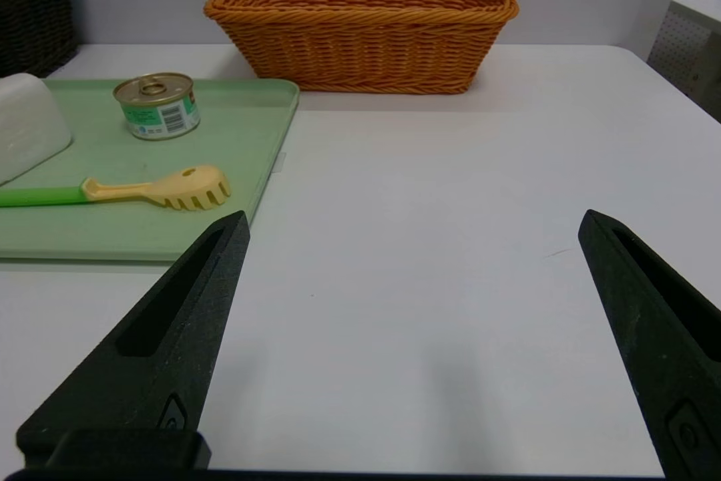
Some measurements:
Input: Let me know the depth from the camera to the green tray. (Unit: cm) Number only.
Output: 28.8
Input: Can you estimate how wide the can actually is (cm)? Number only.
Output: 5.8
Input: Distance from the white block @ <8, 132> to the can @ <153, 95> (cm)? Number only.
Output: 10.7
